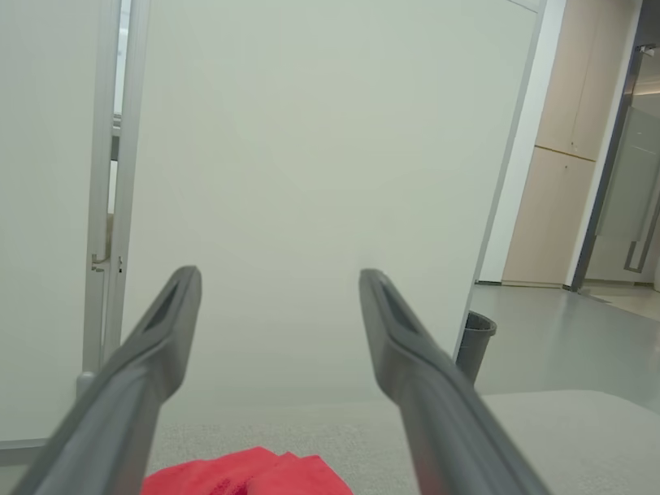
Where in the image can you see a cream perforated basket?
Not in this picture
